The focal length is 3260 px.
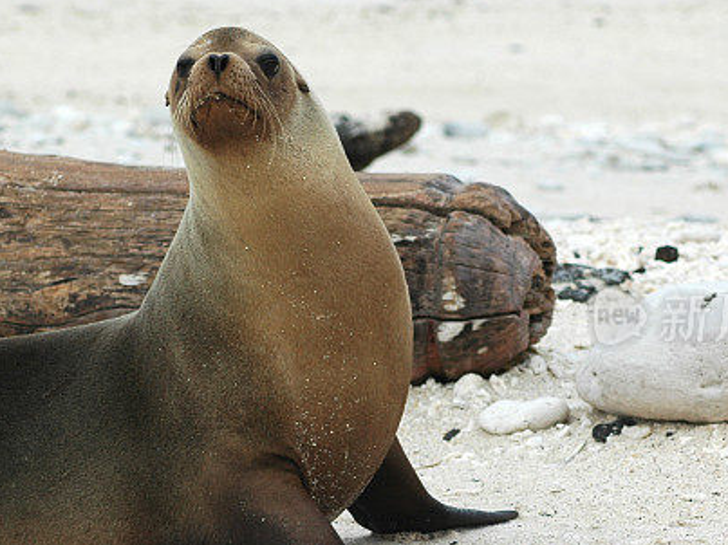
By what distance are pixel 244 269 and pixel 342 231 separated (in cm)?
25

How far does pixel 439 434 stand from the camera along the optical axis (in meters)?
10.5

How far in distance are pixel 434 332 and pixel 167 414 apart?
3007 mm

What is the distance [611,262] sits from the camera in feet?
42.6

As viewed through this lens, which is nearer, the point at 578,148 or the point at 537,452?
the point at 537,452

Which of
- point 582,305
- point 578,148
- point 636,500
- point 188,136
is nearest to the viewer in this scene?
point 188,136

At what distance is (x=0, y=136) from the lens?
753 inches

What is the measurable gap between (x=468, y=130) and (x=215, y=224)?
13723mm

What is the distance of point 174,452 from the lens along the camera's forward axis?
25.2 feet

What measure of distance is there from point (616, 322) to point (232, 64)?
4869 millimetres

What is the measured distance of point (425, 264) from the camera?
1050 centimetres

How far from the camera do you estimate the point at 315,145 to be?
7708 mm

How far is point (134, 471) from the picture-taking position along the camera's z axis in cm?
773

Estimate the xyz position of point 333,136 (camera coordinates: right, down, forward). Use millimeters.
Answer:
(-74, -329, 7877)

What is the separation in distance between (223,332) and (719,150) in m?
12.9

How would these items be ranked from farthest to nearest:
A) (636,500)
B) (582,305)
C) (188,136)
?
(582,305), (636,500), (188,136)

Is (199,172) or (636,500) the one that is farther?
(636,500)

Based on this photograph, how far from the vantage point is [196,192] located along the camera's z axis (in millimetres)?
7796

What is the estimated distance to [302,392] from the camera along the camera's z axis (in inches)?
298

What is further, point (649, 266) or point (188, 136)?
point (649, 266)

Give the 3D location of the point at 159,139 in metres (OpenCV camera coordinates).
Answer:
(-1.21, -0.79, 19.41)

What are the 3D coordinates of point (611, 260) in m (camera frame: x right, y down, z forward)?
(0.98, -0.05, 13.00)

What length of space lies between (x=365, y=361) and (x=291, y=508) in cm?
40
